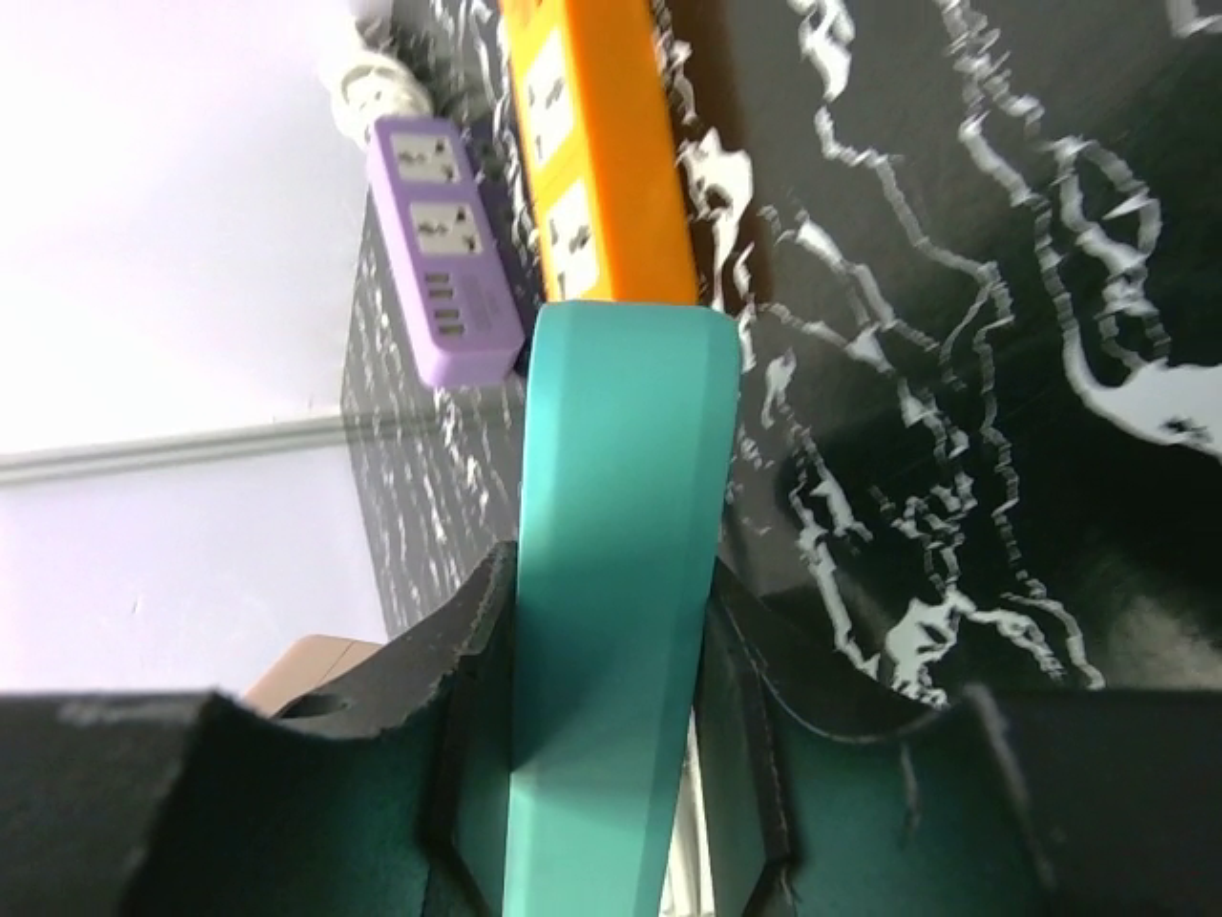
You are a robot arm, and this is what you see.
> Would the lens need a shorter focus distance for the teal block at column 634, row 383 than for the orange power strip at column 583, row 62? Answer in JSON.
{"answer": "yes"}
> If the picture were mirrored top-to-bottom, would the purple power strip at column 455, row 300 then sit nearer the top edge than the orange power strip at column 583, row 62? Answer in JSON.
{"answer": "yes"}
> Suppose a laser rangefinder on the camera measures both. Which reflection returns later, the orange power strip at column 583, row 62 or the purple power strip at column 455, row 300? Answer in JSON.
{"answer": "the purple power strip"}
